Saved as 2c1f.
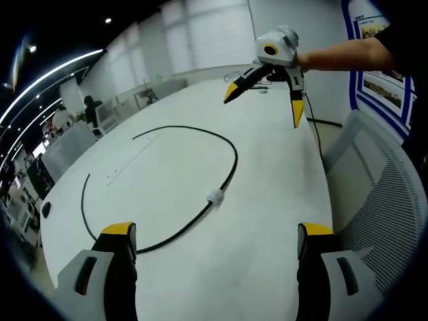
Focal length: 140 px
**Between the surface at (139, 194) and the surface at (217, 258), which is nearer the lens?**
The surface at (217, 258)

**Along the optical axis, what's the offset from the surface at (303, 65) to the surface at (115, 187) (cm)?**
Roughly 12.4 cm

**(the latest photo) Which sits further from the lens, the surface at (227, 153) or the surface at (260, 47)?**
The surface at (227, 153)

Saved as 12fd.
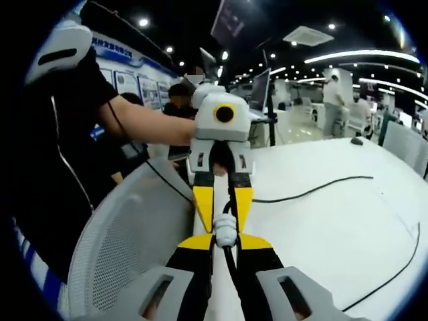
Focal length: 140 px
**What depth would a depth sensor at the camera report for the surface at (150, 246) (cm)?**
Roughly 21.0 cm

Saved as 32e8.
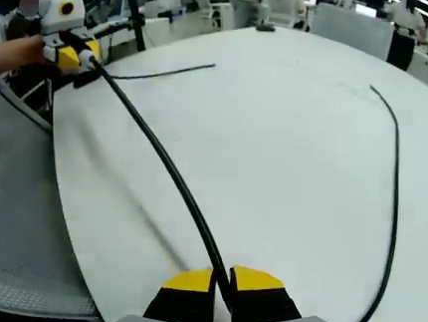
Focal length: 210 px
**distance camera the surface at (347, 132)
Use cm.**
Roughly 27.5 cm

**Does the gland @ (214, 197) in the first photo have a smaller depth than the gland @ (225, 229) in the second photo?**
No

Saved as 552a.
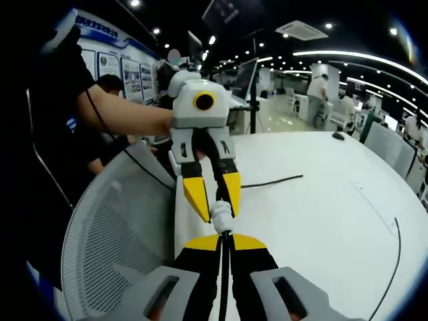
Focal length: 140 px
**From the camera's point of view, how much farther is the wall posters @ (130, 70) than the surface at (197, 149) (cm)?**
Roughly 192.0 cm

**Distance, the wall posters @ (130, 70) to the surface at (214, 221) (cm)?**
Roughly 355.6 cm

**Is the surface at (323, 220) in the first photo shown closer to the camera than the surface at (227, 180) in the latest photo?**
No

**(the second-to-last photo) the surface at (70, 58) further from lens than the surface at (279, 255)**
Yes

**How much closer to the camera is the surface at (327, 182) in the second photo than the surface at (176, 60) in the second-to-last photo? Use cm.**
16.7 cm

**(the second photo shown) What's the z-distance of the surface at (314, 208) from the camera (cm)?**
Roughly 28.5 cm

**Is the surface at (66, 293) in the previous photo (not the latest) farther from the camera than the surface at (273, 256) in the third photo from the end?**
Yes

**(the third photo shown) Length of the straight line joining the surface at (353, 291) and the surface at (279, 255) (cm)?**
Roughly 8.1 cm

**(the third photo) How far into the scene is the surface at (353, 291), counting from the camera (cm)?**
Roughly 12.7 cm

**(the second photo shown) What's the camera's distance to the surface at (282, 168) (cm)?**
Roughly 48.5 cm

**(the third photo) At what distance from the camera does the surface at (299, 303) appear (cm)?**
Roughly 13.0 cm

